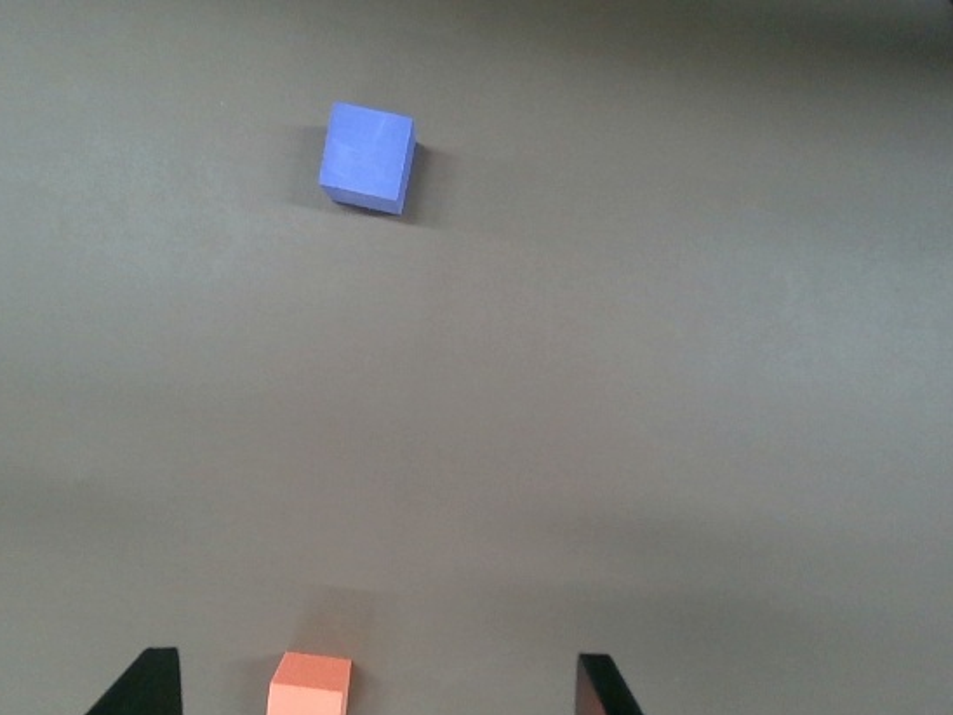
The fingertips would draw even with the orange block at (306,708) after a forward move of thirty-seven centimetres.
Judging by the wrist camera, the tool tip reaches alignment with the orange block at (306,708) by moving down.
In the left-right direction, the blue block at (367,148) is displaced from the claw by three centimetres to the left.
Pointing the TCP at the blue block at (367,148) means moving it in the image up.
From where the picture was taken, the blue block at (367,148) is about forty-nine centimetres away.
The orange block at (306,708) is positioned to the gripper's left.
